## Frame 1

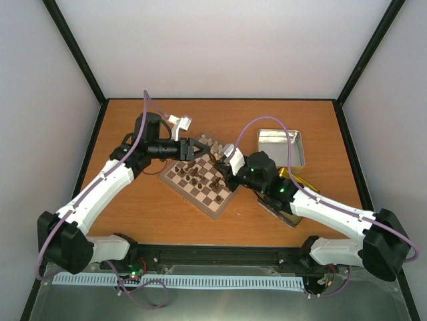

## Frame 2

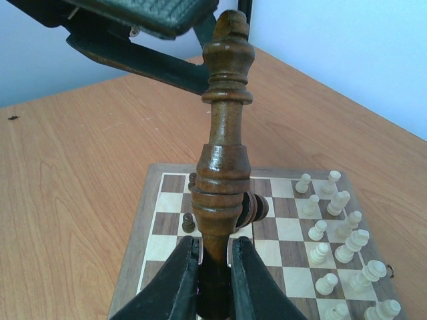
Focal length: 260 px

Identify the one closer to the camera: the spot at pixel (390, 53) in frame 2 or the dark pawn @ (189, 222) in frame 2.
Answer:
The dark pawn @ (189, 222) in frame 2
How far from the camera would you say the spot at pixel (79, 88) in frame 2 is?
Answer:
56.4 cm
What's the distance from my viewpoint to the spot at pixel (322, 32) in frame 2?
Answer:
57.9 cm
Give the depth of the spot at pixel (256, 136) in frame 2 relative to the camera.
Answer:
46.7 cm
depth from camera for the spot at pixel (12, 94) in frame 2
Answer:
54.7 cm
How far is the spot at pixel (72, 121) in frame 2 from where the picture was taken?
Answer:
48.5 cm
